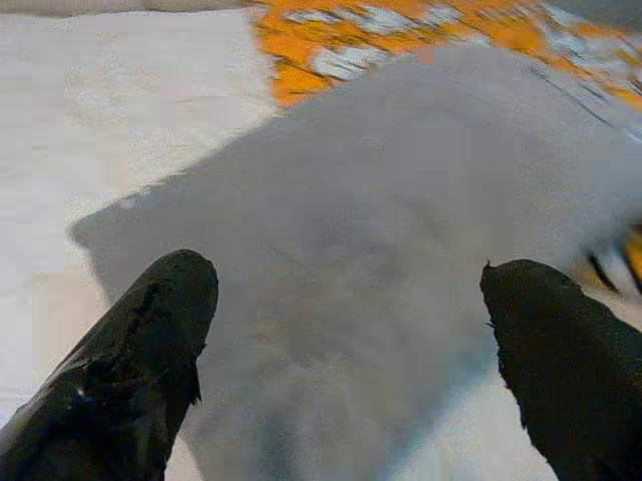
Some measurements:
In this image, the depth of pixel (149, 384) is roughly 6.4 centimetres.
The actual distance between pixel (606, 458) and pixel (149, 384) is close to 7.1 centimetres.
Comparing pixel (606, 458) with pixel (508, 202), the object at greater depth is pixel (508, 202).
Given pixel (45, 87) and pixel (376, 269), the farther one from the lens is pixel (45, 87).
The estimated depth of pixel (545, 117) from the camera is 25.2 centimetres.
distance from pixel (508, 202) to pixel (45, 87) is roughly 65.7 centimetres
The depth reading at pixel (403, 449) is 17.9 centimetres.
